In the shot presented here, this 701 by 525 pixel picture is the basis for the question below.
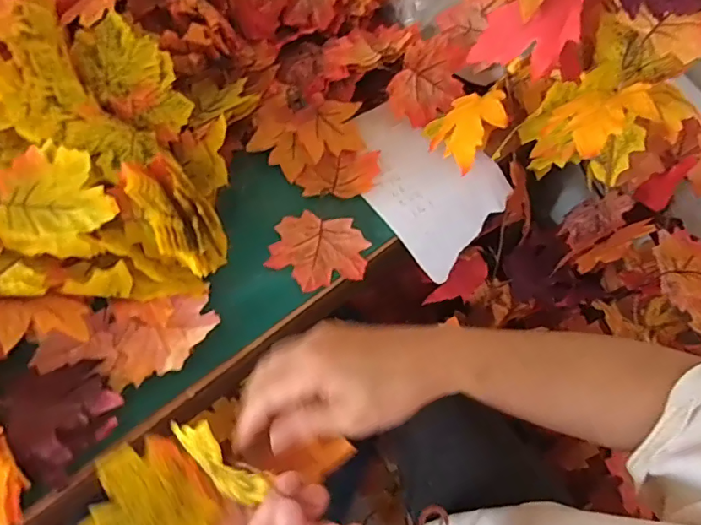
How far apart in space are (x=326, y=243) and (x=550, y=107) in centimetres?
23.8

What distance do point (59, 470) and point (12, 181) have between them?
219 mm

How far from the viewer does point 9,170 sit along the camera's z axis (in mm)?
386

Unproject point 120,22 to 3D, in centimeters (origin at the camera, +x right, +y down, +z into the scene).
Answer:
(-21.0, -21.9, 46.7)

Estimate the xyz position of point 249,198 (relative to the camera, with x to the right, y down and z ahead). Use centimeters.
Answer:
(-10.2, -6.5, 51.8)

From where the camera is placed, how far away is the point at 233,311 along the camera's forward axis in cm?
45.9

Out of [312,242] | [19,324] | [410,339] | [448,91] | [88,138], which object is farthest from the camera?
[448,91]

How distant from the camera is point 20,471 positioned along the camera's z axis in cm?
38.4

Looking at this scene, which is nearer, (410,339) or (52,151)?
(410,339)

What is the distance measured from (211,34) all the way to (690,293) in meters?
0.541

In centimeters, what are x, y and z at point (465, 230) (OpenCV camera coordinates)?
(11.5, -3.2, 50.9)

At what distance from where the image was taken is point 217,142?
46.6 centimetres

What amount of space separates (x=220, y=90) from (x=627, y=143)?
414 millimetres

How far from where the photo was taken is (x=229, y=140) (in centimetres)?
55.2

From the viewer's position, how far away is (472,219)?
514 mm

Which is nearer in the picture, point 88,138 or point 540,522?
point 540,522

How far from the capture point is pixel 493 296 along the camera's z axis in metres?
0.675

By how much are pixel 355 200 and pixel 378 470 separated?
1.869 ft

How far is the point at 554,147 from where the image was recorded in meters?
0.498

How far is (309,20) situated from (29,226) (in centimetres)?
37.0

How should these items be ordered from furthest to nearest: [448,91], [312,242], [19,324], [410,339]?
[448,91], [312,242], [19,324], [410,339]

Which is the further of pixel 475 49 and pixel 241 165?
pixel 241 165

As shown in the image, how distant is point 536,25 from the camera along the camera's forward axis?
0.408 m
